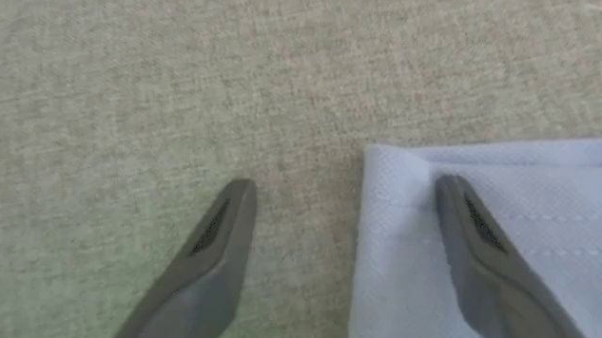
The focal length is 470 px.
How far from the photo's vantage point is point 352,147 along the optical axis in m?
0.11

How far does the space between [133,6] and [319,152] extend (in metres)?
0.06

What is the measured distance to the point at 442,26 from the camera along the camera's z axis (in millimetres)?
114

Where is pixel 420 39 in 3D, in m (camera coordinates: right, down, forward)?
(0.030, -0.033, 0.114)

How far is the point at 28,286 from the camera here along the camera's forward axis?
10.5cm

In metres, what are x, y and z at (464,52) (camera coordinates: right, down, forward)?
(0.041, -0.029, 0.113)

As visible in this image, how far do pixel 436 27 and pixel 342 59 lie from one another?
25 mm

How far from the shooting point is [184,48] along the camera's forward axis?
0.12 m

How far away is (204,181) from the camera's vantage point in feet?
0.36

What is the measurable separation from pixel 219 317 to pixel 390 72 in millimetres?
69

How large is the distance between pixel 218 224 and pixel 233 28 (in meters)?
0.05

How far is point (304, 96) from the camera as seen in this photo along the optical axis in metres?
0.11

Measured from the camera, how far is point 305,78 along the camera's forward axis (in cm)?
11.4

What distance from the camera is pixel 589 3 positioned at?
113 millimetres

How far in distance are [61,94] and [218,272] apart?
0.06 meters

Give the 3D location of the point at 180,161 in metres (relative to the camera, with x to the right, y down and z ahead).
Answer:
(-0.028, -0.002, 0.111)

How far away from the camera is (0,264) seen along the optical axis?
10.7 cm
